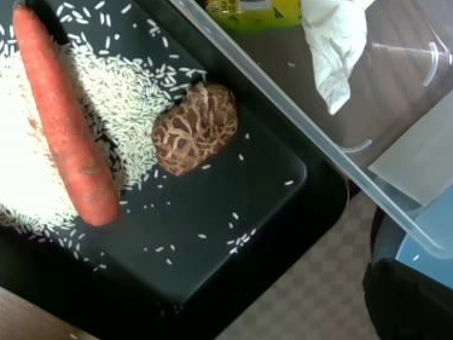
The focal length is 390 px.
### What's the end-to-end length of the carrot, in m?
0.133

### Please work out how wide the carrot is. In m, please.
0.023

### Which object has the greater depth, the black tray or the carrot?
black tray

